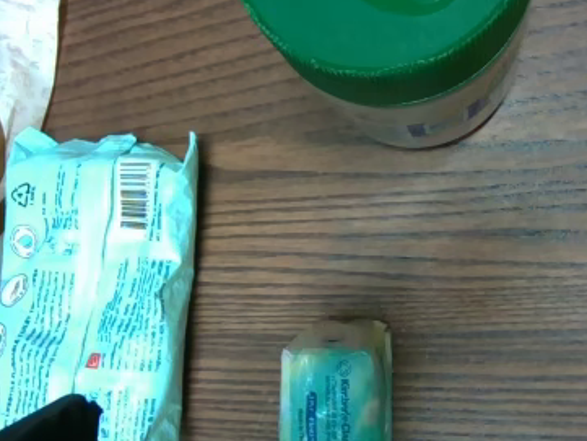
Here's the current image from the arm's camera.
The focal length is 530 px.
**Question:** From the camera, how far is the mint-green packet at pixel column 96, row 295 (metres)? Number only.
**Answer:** 0.199

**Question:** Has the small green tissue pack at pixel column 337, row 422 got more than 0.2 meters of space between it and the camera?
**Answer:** no

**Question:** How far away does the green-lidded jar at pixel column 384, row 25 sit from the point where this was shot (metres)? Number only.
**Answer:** 0.106

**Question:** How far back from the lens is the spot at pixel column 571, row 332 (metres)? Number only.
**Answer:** 0.164

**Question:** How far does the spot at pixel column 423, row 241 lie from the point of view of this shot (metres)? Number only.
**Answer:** 0.182

